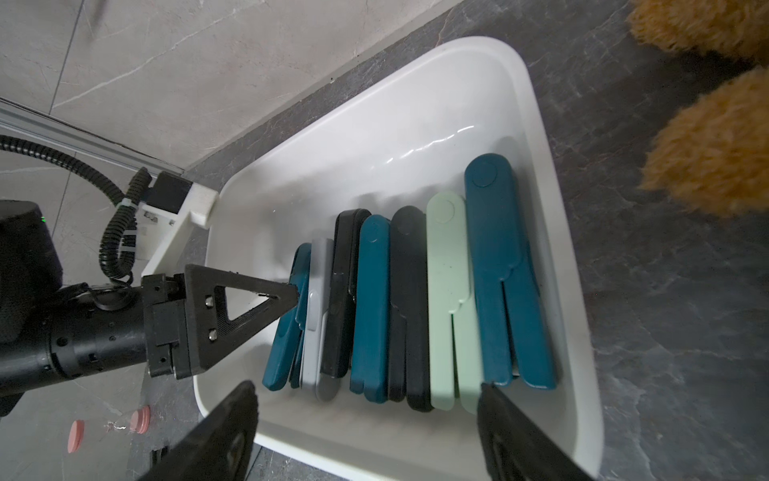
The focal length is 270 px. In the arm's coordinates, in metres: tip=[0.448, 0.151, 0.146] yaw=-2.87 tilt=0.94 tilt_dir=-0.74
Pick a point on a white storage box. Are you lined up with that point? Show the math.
White storage box: pixel (391, 149)
Spot straight below the gripper: (462, 365)
Gap right in the image ≈ -0.053 m
Gap up in the image ≈ 0.171 m
Image right, in the arm's axes = (cos(yaw), sin(yaw)) = (cos(-2.87), sin(-2.87)) = (-0.963, -0.268)
Image up, in the arm's axes = (-sin(yaw), cos(yaw)) = (0.268, -0.963)
Move = gap right × image right + gap up × image up = -0.053 × (-0.963, -0.268) + 0.171 × (0.268, -0.963) = (0.097, -0.150) m
New position = tip + move = (0.448, 0.151) + (0.097, -0.150) = (0.545, 0.001) m
Length of the move = √(0.097² + (-0.150)²) = 0.179 m
Lined up (within 0.02 m)? 0.179 ≥ 0.02, so no
